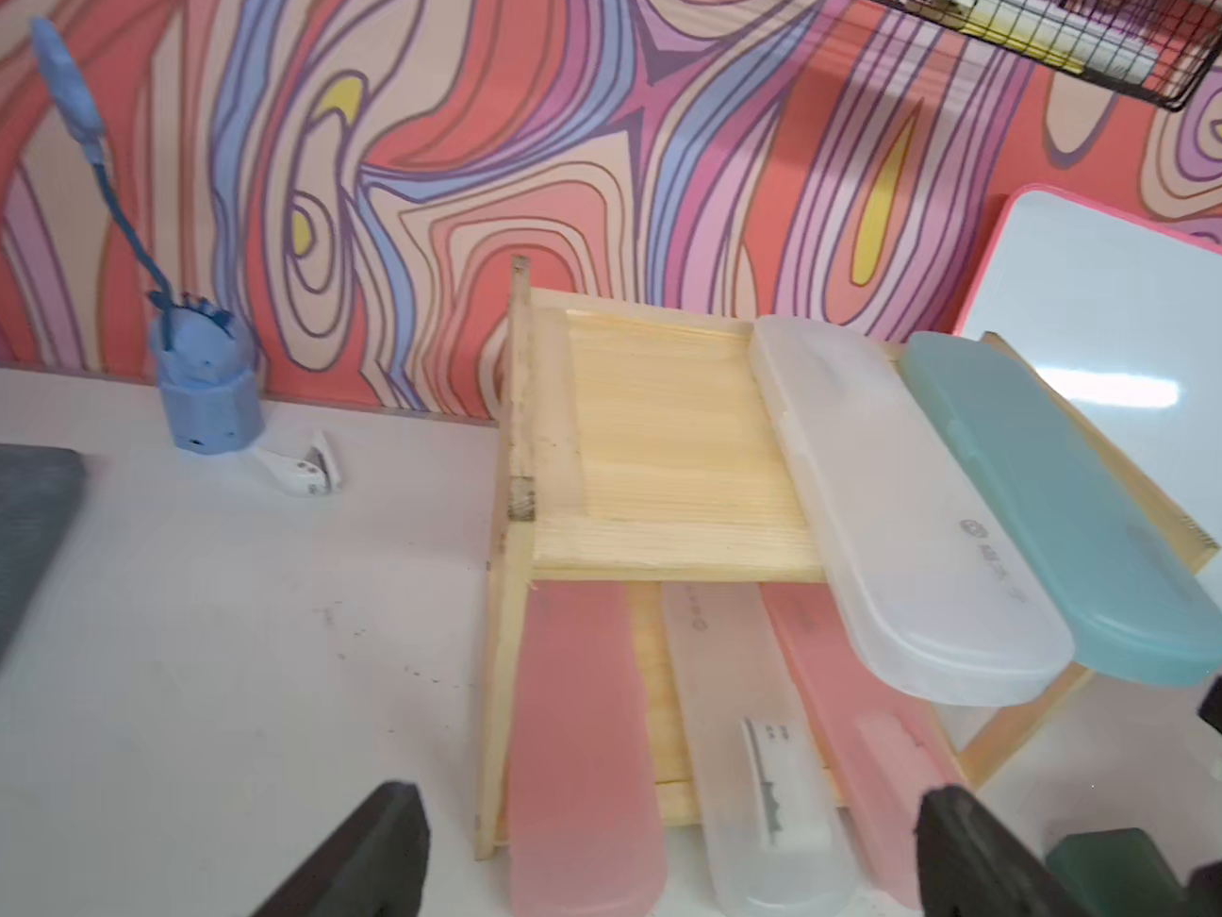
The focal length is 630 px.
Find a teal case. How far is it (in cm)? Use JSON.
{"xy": [1155, 635], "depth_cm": 22.2}
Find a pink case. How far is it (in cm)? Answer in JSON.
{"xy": [589, 847], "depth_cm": 30.9}
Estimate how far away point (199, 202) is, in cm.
48.7
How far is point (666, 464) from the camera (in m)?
0.26
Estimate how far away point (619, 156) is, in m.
0.51
